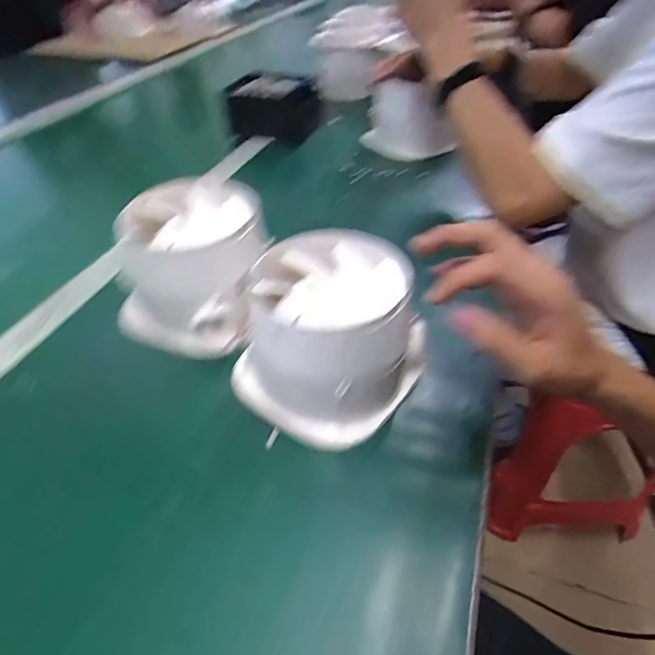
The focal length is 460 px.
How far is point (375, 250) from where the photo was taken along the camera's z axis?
1.173 ft

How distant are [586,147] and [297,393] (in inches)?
14.78

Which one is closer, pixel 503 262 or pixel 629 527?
pixel 503 262

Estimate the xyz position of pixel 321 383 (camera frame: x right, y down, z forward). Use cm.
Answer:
(-0.5, 4.3, 34.6)

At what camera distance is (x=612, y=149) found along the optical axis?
44.5cm

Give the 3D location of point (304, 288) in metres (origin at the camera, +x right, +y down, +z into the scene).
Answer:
(-0.018, -0.030, 0.353)

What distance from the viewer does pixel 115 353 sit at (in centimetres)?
41.2

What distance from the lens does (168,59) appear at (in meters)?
1.473

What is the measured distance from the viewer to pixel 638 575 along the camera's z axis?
0.894 m

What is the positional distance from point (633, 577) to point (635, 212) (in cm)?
78.1

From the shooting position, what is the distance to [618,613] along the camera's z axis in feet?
2.895

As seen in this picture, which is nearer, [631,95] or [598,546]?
[631,95]

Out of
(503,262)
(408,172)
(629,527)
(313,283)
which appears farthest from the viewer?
(629,527)

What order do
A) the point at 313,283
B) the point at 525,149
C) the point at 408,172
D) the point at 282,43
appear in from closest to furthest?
the point at 313,283 → the point at 525,149 → the point at 408,172 → the point at 282,43

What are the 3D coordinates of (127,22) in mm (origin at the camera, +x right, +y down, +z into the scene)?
(-598, -909, 1381)

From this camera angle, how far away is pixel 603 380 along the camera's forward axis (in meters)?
0.297

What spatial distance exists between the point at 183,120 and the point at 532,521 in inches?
69.94

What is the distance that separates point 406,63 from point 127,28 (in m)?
1.187

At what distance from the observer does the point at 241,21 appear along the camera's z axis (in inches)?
68.02

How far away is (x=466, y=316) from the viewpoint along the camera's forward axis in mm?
288

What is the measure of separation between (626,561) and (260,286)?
0.990 metres

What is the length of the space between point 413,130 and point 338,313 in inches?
19.79
